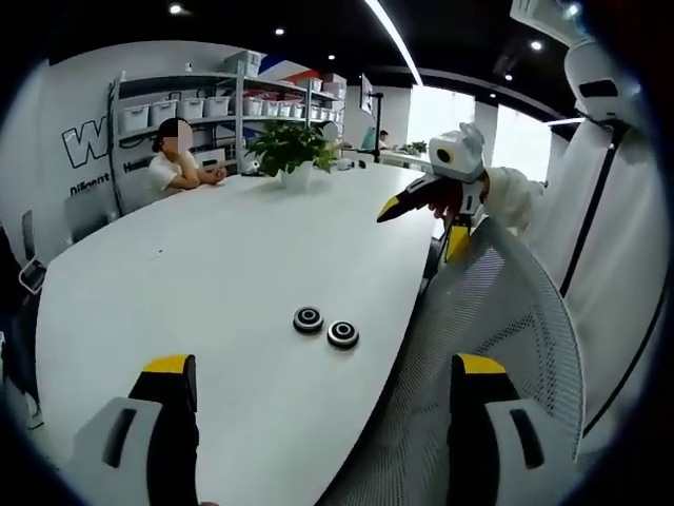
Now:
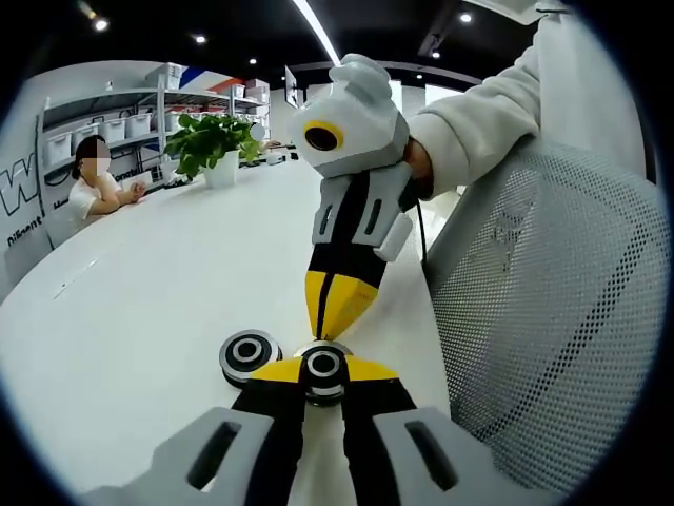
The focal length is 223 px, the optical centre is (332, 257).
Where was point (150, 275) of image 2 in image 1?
[244, 260]
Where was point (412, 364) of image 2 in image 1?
[383, 342]
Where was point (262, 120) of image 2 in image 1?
[337, 115]
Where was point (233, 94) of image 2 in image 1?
[310, 87]
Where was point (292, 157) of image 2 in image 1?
[360, 165]
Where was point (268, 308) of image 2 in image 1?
[321, 297]
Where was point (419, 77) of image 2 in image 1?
[492, 96]
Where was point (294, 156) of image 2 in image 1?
[362, 164]
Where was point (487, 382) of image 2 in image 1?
[419, 366]
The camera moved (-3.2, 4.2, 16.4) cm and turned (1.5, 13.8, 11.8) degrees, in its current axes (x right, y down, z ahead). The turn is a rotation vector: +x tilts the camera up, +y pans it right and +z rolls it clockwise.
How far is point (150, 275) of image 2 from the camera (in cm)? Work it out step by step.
Match in image 1: (244, 260)
Lens distortion: too large to triangulate
Estimated depth: about 23.2 cm
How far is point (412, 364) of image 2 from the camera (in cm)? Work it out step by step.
Match in image 1: (383, 342)
Lens distortion: too large to triangulate
Estimated depth: about 14.0 cm
